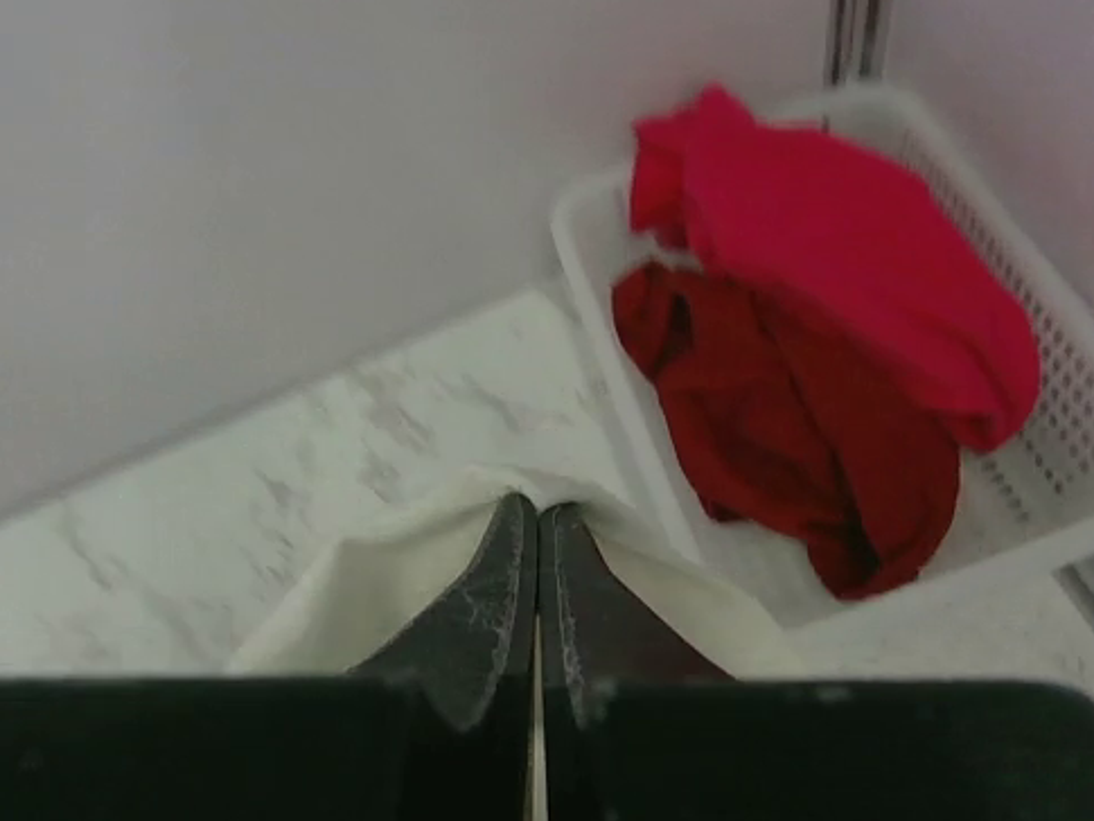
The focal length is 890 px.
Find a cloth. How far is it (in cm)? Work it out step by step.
Location: (792, 213)
Opposite edges: (651, 120), (1039, 375)
Size in pixels = √((1039 − 651)² + (375 − 120)²) = 464 px
Real size ≈ 29.9 cm
Distance from the camera = focal length × real size / size in pixels = 890 × 29.9 / 464 = 57.4 cm
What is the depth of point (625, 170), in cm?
64.3
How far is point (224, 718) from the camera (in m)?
0.033
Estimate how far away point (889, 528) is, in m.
0.499
